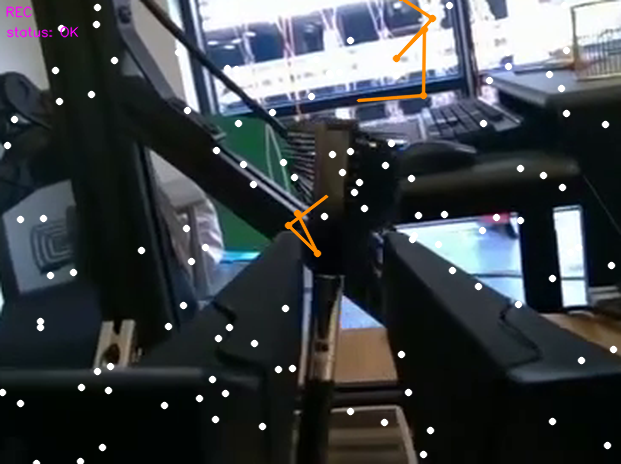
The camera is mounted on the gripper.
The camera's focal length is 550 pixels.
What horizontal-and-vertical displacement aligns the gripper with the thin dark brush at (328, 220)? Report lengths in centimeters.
Left 0.5 cm, up 0.8 cm.

